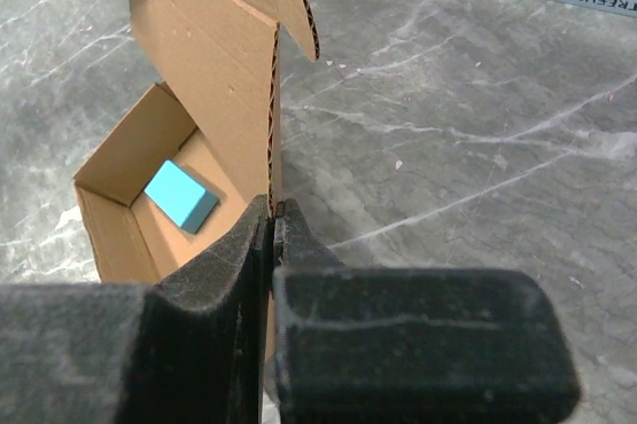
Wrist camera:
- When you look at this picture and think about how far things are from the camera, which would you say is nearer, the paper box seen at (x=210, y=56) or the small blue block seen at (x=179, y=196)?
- The paper box
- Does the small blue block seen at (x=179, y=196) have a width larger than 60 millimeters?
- No
